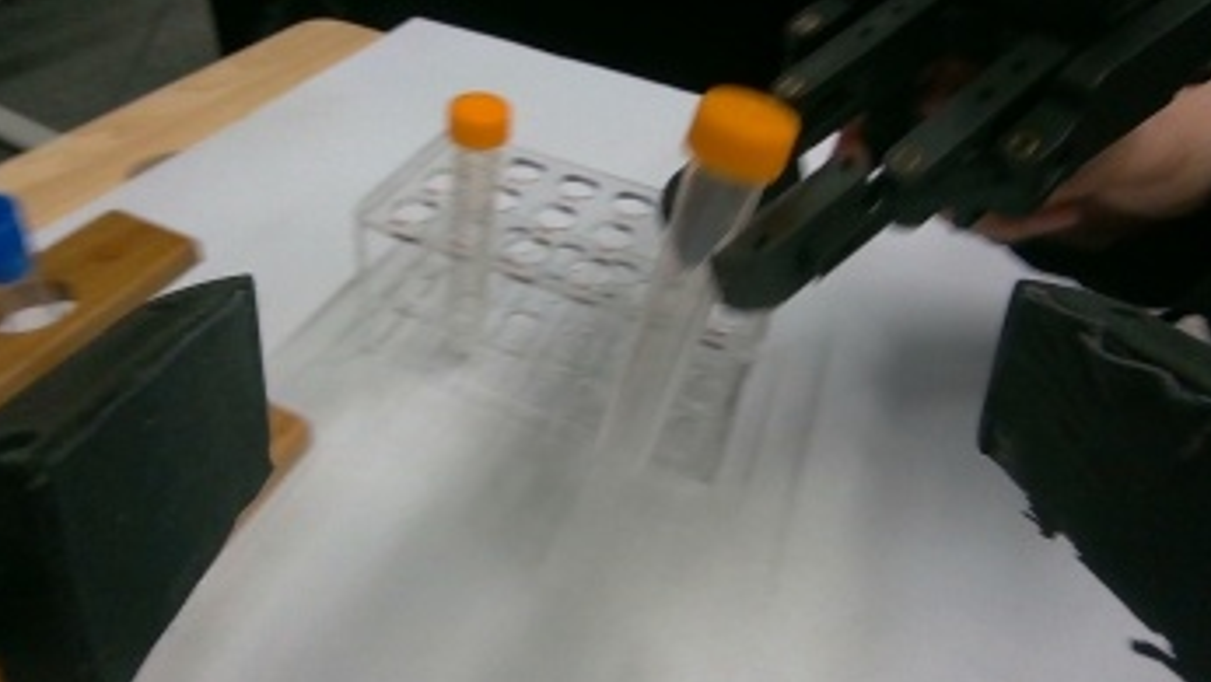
Jaw opening for the orange cap at <747, 124>?
about 0.8 inches

Checking: how far is the orange cap at <747, 124> from my camera right now?
about 5.9 inches

